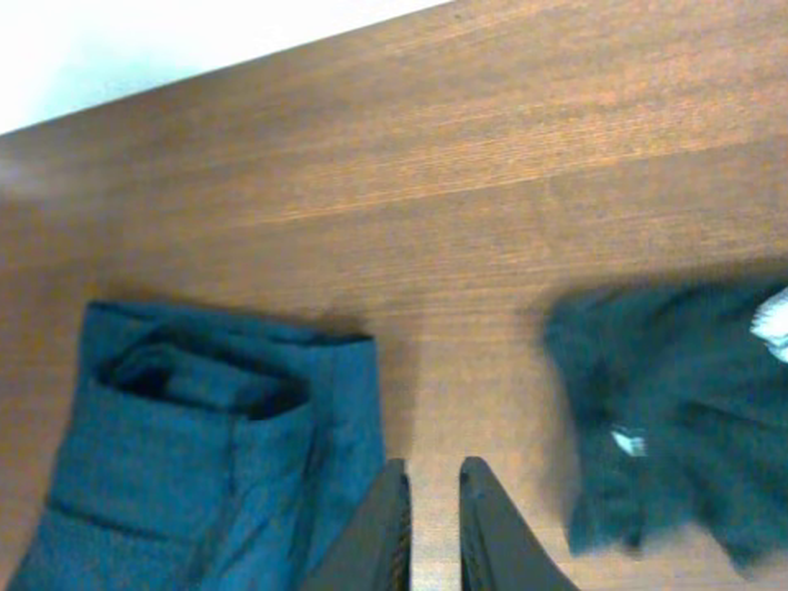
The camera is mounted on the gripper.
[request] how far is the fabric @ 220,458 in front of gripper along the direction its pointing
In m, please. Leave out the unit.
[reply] 0.202
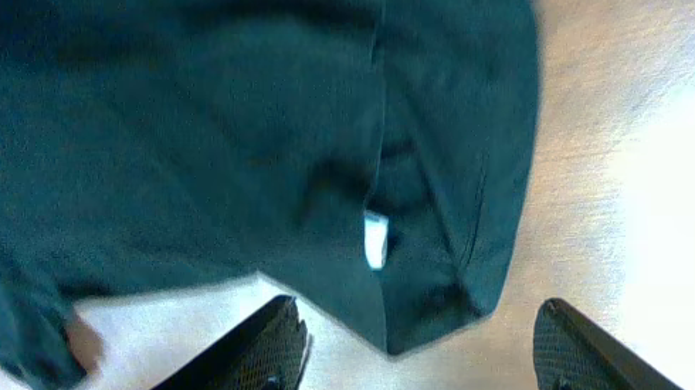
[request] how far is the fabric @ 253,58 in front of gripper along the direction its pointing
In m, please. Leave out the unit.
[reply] 0.151
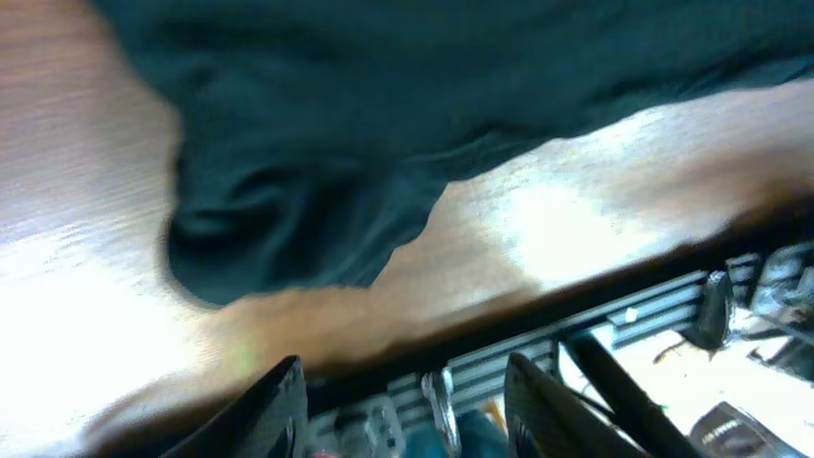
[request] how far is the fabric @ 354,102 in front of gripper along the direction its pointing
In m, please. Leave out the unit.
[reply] 0.133
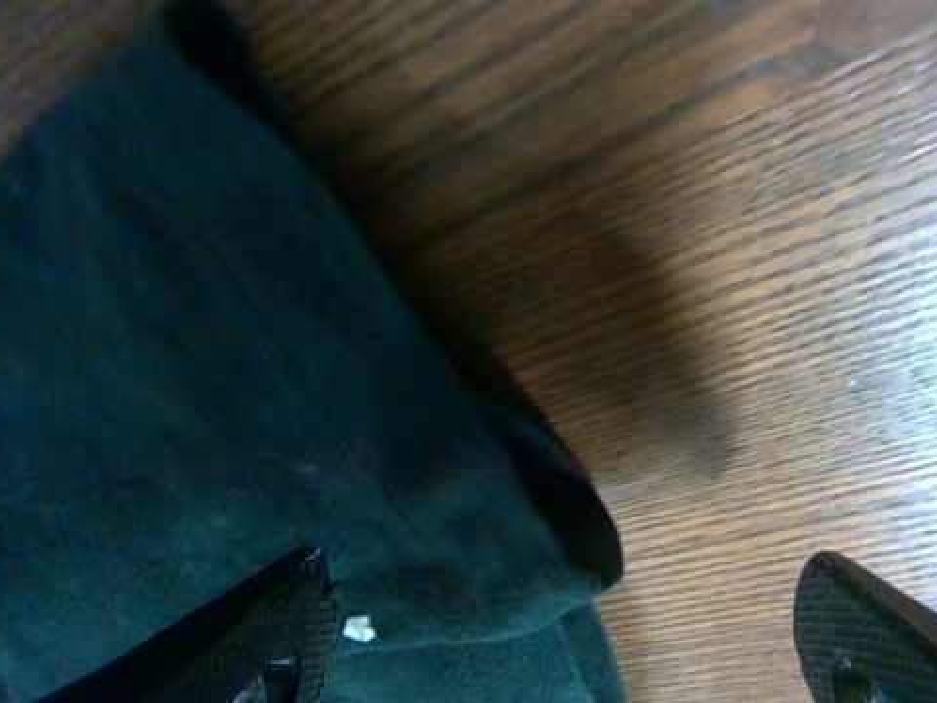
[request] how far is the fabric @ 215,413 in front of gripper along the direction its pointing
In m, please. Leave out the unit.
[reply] 0.031
